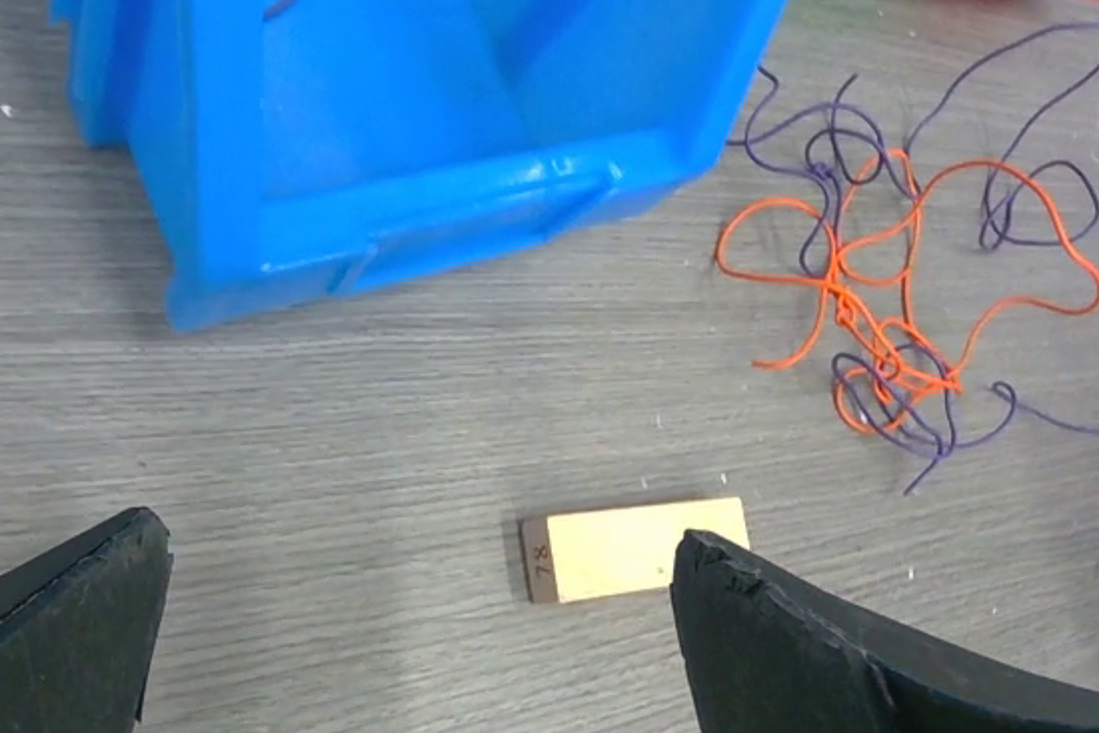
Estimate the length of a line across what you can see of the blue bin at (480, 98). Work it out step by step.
Real span: about 16.6 cm
Opposite edges: (88, 141), (722, 141)
Span in the image = 722 - 88 = 634 px
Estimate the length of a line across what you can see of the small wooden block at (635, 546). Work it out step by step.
Real span: about 2.4 cm
Opposite edges: (630, 508), (642, 589)
Span in the image = sqrt((642 - 630)^2 + (589 - 508)^2) = 82 px
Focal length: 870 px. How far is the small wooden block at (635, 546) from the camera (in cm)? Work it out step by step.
Distance from the camera = focal length * real span / span in the image = 870 * 2.4 / 82 = 25.5 cm
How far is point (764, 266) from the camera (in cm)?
32.6
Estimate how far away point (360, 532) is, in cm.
23.4
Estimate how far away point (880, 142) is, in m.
0.375
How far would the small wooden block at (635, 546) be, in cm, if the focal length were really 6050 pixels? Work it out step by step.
Distance from the camera = focal length * real span / span in the image = 6050 * 2.4 / 82 = 177.1 cm
